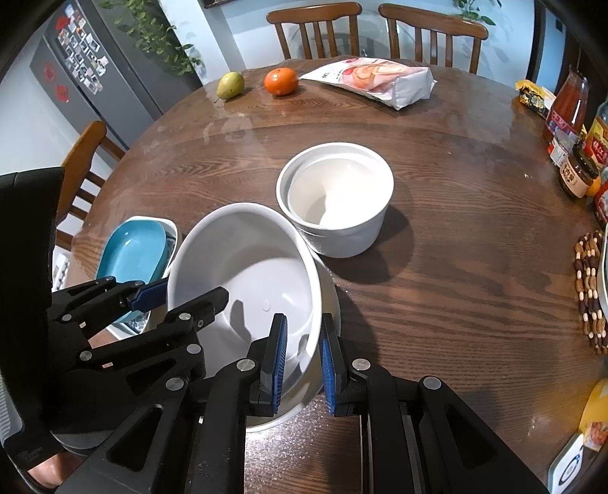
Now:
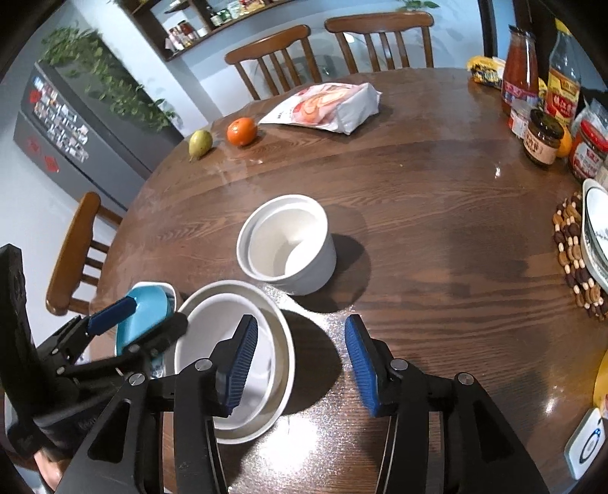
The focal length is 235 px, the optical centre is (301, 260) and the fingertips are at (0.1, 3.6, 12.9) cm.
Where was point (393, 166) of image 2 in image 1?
[441, 151]
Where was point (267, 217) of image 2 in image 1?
[316, 160]
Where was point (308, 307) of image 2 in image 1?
[340, 274]
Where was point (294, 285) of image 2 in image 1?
[335, 241]
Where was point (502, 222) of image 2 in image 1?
[534, 234]
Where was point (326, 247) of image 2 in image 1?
[386, 206]
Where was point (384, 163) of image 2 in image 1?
[433, 146]
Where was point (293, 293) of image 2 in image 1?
[325, 253]
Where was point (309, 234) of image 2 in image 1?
[358, 191]
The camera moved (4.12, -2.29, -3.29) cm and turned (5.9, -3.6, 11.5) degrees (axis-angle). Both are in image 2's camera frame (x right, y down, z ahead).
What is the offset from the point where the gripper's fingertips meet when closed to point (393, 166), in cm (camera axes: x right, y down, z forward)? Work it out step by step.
Match in image 1: (441, 151)
Lens distortion: too large to triangulate
Depth ≈ 26.5 cm
Right of the camera ≈ 11.6 cm
Down from the camera ≈ -11.9 cm
Offset = (right, down, depth) − fingertips = (11.6, -11.9, 26.5) − (0.1, 3.6, 12.9) = (11.5, -15.5, 13.6) cm
Between the fingers? no
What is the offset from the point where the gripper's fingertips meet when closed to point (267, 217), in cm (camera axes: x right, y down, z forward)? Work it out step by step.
Match in image 1: (316, 160)
Lens distortion: small
Corrected for the turn = (316, 160) rotated by (-5.9, 3.6, -11.5) degrees = (313, 185)
Parallax in x = 313 − 267 = 46 px
Pixels from centre = 313 − 301 = 12 px
Depth = (focal length × move right − pixels from centre × move ahead) ÷ parallax = (235 × 4.12 − 12 × (-3.29)) ÷ 46 = (968.2 − (-39.48)) ÷ 46 = 1007.68 ÷ 46 = 21.9 cm
Right of the camera = (x − centre x) × depth ÷ focal length = (267 − 301) × 21.9 ÷ 235 = -3.2 cm
Down from the camera = (y − centre y) × depth ÷ focal length = (217 − 260) × 21.9 ÷ 235 = -4.0 cm
Offset = (right, down, depth) − fingertips = (-3.2, -4.0, 21.9) − (0.1, 3.6, 12.9) = (-3.3, -7.6, 9.0) cm
Between the fingers? no
